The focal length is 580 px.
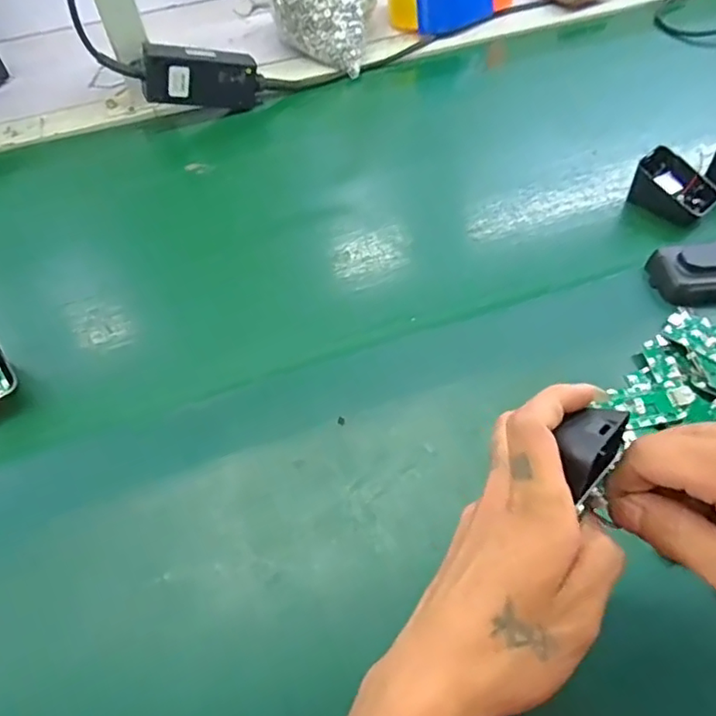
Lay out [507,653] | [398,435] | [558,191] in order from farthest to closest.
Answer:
[558,191] → [398,435] → [507,653]

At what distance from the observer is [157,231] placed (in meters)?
0.691

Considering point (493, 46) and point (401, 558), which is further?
point (493, 46)

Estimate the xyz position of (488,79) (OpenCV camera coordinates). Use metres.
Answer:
(0.173, -0.368, 0.771)

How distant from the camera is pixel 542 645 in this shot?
0.223m

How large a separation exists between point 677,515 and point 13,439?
0.427 meters

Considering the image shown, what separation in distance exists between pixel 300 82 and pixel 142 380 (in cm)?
38.9

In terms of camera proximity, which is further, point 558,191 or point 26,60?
point 26,60

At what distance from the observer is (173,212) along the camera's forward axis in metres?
0.694

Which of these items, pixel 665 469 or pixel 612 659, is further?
pixel 612 659

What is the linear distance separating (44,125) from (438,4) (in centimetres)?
48.2

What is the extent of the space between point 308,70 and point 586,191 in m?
0.356

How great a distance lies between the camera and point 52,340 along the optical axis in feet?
2.020

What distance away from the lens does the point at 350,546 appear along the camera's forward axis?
0.350 meters

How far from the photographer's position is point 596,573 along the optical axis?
23.4cm

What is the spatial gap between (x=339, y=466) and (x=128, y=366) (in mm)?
388

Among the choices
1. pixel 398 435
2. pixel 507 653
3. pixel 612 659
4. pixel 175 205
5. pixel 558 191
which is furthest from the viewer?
pixel 175 205

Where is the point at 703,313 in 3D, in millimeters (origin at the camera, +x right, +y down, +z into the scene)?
(265, -34, 449)

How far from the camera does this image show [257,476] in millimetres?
377

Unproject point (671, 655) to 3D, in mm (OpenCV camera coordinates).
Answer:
(169, 160, 315)

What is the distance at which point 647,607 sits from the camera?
32.4 centimetres

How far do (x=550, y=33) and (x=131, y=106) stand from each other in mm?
529

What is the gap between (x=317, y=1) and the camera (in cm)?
65.7
